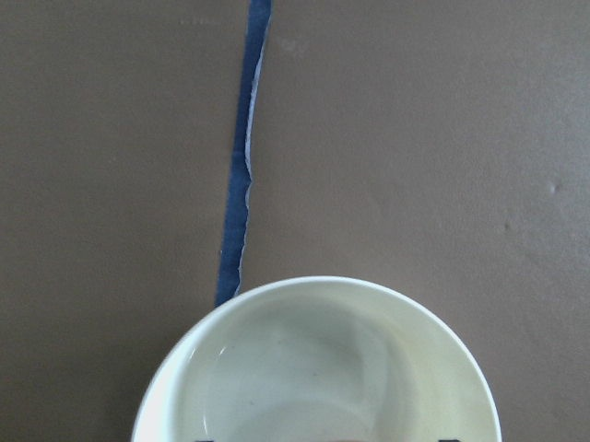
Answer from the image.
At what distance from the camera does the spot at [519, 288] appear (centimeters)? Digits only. 19.3
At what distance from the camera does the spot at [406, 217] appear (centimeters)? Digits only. 19.0
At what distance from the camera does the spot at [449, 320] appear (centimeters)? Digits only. 19.0
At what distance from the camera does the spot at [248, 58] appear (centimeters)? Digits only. 18.8
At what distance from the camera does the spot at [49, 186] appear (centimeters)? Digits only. 18.0
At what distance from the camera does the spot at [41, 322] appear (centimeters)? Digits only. 17.8
